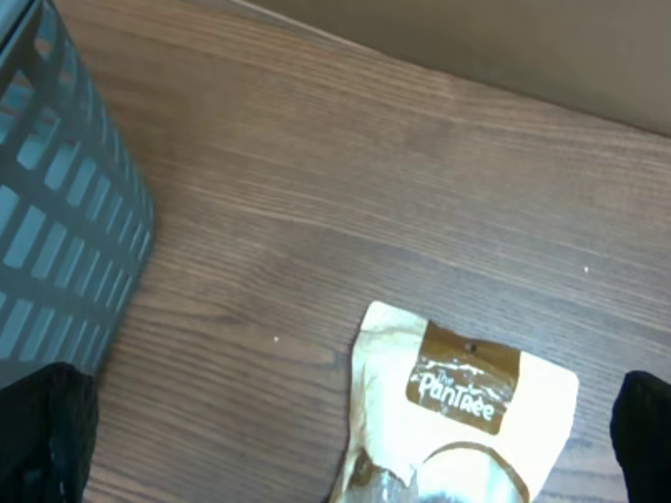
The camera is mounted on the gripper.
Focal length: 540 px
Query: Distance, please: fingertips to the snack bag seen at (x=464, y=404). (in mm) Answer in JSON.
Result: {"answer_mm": 290}
